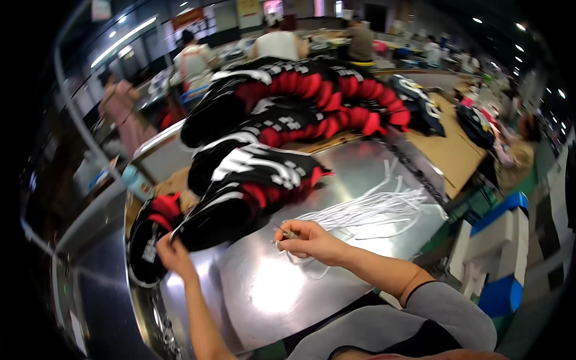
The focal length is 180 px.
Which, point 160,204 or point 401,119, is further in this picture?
point 401,119

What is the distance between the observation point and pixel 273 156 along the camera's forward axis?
49.3cm

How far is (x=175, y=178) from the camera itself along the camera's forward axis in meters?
0.645

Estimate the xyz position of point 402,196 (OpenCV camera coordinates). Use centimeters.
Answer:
(34.7, 3.2, 56.1)

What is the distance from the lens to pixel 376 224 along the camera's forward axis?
0.509 m

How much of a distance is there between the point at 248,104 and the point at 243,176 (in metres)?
0.270

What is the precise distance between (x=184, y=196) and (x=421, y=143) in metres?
1.025

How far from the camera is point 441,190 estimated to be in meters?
0.523

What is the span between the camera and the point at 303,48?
1.517m

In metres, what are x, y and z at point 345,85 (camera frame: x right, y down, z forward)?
(0.165, -0.380, 0.597)

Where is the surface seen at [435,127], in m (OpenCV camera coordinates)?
(0.663, -0.294, 0.688)

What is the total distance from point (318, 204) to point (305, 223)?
0.349 metres

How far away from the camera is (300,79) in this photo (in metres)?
0.534

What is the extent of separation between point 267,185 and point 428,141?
77.0 centimetres

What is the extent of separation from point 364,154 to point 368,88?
29.5 centimetres

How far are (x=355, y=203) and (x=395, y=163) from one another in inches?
10.29

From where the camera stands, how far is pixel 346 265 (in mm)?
293

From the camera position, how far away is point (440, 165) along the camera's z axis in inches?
24.94

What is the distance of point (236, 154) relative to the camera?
47.5cm
